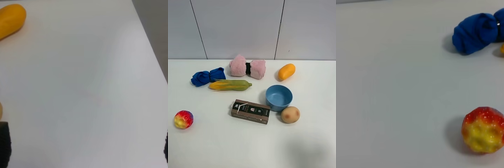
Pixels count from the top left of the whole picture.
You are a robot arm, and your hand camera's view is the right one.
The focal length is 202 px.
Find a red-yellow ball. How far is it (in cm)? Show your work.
Location: (485, 129)
Endpoints: (474, 109), (495, 151)
Apparent size = sqrt((495 - 474)^2 + (151 - 109)^2) = 47 px
Real size ≈ 6.2 cm
Distance = focal length * real size / apparent size = 202 * 6.2 / 47 = 26.6 cm
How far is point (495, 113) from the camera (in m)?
0.282
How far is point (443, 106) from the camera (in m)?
0.360
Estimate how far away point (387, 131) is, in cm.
33.3
